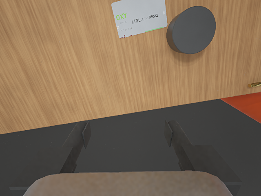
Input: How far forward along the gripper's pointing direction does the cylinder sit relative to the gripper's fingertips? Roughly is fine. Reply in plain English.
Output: The cylinder: 100 millimeters.
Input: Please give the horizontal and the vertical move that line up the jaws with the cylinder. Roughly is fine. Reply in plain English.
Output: Move 96 millimeters to the right and 100 millimeters up.
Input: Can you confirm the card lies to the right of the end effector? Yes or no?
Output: Yes.
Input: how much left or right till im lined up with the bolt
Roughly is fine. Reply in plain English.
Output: Just about 249 millimeters to the right.
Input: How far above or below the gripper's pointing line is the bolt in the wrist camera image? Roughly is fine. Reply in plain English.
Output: Target offset 8 millimeters up.
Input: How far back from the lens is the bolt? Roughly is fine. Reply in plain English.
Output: Estimated at 253 millimeters.
